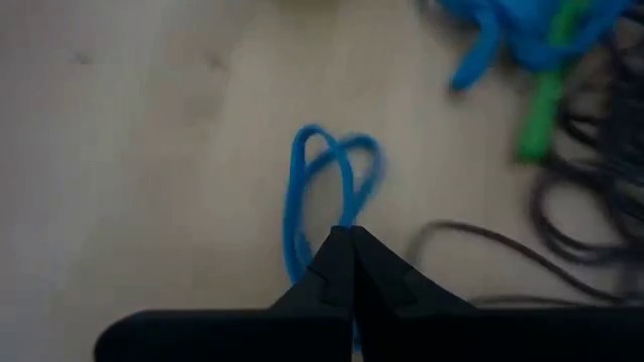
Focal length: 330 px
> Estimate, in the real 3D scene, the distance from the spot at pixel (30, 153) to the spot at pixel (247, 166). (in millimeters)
103mm.
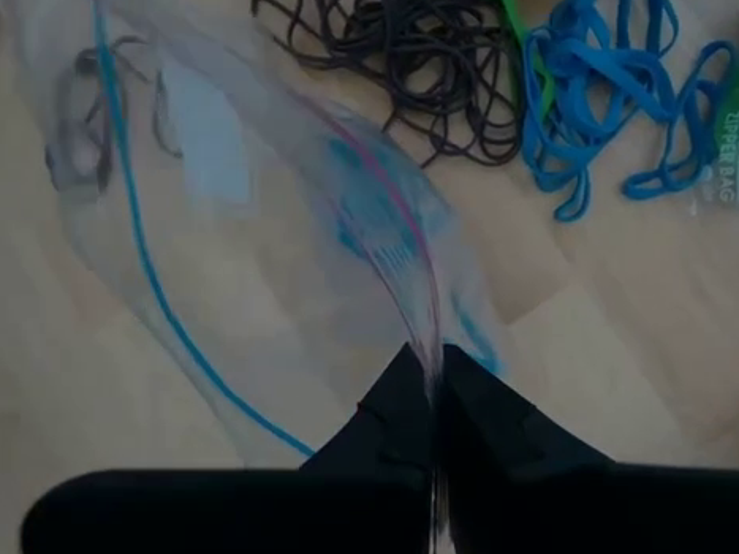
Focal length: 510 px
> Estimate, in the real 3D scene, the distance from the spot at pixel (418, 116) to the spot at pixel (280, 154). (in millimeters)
71mm.
